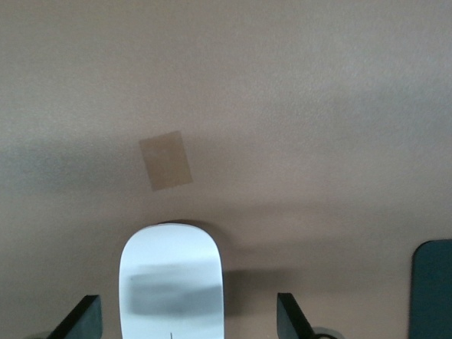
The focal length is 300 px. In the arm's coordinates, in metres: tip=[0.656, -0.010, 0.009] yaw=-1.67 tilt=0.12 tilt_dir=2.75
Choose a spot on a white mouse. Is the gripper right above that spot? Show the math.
White mouse: pixel (172, 291)
Going straight down, the gripper lands at: (190, 299)
Gap right in the picture ≈ -0.011 m
Gap up in the picture ≈ 0.005 m
Picture right, in the arm's axes = (cos(yaw), sin(yaw)) = (cos(-1.67), sin(-1.67)) = (-0.099, -0.995)
Picture up, in the arm's axes = (-sin(yaw), cos(yaw)) = (0.995, -0.099)
Move = gap right × picture right + gap up × picture up = -0.011 × (-0.099, -0.995) + 0.005 × (0.995, -0.099) = (0.006, 0.010) m
Target = tip + move = (0.656, -0.010) + (0.006, 0.010) = (0.662, 0.000) m
Length of the move = √(0.006² + 0.010²) = 0.012 m
Lined up (within 0.02 m)? 0.012 < 0.02, so yes
